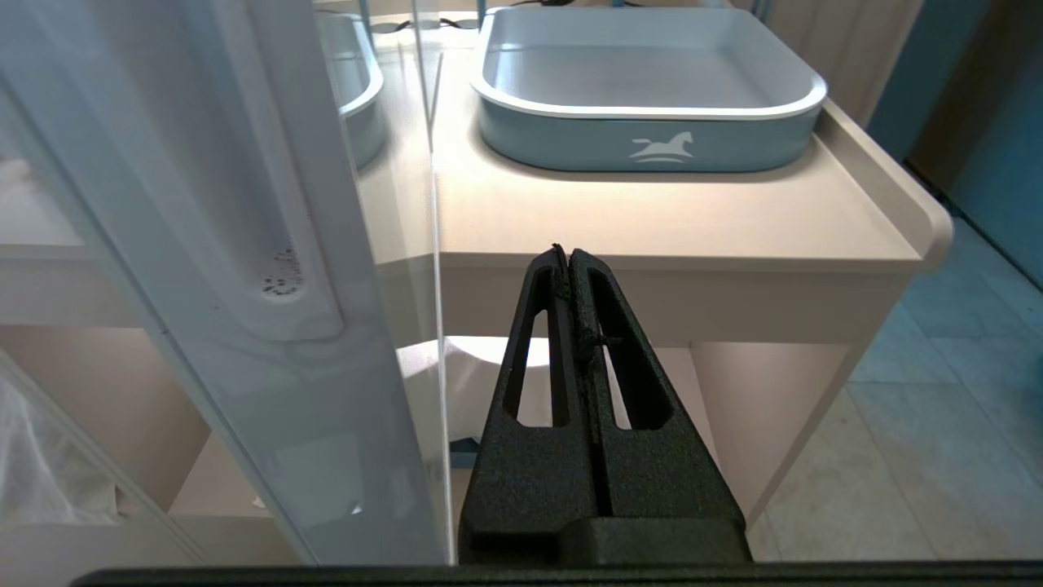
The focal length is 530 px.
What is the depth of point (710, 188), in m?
0.471
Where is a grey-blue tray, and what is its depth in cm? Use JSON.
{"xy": [644, 81], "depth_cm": 65.5}
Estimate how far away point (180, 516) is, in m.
0.763
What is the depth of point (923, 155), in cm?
222.1
